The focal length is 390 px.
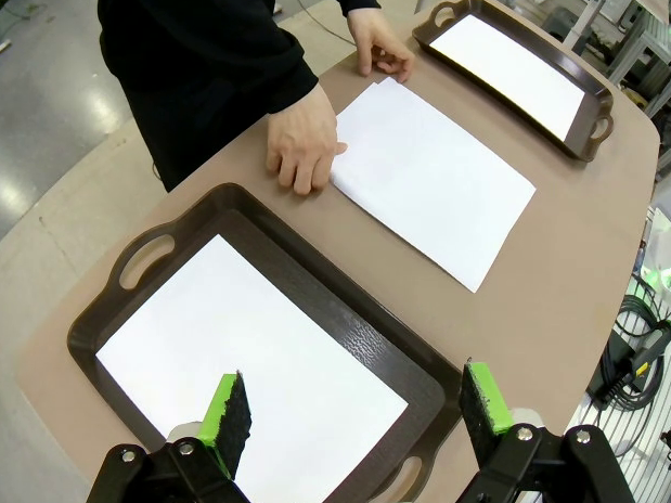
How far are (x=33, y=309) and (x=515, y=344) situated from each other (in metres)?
1.596

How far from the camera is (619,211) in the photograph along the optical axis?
22.16 inches

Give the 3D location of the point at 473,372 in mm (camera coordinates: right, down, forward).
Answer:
(48, 42, 127)

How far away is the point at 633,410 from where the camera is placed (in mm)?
566

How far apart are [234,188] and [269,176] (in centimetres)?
6.0

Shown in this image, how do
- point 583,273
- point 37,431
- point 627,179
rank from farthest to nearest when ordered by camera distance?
point 37,431 → point 627,179 → point 583,273

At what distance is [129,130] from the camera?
4.975 ft

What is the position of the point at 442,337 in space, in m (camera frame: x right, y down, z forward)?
(0.129, 0.103, 0.450)

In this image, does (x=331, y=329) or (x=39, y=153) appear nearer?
(x=331, y=329)

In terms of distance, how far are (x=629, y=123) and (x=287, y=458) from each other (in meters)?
0.915

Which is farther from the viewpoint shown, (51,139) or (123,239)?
(51,139)

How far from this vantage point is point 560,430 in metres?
0.417

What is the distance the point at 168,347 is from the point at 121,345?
5.9 cm

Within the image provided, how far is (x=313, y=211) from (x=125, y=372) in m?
0.301

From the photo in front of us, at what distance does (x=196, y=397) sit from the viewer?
1.272 feet

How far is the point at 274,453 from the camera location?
0.375m

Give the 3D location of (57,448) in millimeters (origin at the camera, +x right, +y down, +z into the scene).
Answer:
(-1004, 712, 1033)

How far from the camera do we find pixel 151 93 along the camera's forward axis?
0.573 meters

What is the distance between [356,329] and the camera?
0.437 metres

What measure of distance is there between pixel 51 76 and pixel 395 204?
7.131 feet

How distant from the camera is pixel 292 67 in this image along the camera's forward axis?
0.413 meters

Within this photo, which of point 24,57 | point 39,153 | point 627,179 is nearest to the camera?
point 627,179
